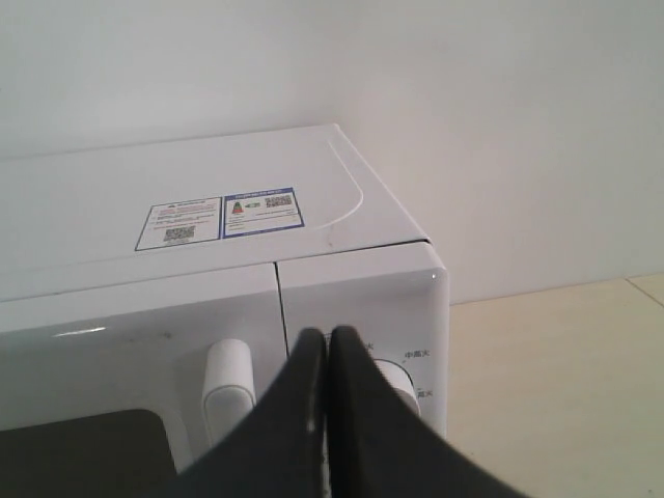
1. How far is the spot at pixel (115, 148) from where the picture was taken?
51.4 cm
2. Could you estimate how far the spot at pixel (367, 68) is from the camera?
52.2 cm
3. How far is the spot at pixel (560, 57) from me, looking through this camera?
54.9 cm
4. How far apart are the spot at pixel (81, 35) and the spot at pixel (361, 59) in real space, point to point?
26.2 cm
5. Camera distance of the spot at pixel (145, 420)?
25.5 cm
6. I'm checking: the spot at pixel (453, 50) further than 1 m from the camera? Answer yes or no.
no
